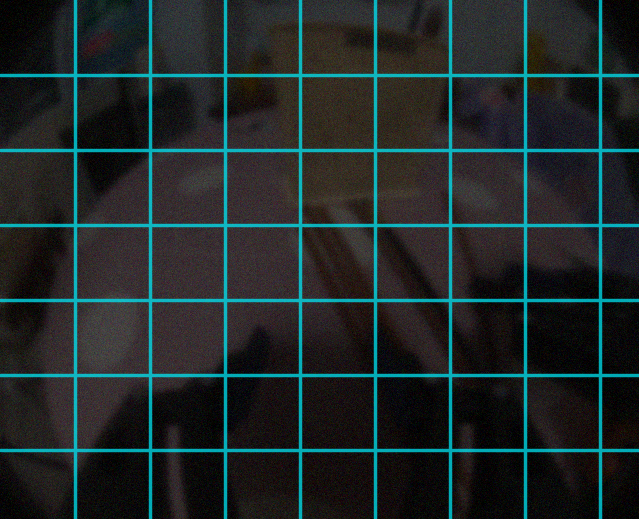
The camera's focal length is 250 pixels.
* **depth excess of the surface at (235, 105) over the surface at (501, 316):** 49 cm.
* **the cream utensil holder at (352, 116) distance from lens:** 15 cm.
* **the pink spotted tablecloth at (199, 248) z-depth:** 18 cm.
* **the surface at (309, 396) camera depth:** 11 cm.
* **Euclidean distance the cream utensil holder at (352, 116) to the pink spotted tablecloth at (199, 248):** 15 cm.
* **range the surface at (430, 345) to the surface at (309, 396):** 7 cm.
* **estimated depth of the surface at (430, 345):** 13 cm.
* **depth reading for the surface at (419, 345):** 13 cm.
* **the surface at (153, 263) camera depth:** 17 cm.
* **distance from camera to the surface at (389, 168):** 20 cm.
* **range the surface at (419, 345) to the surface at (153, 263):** 21 cm.
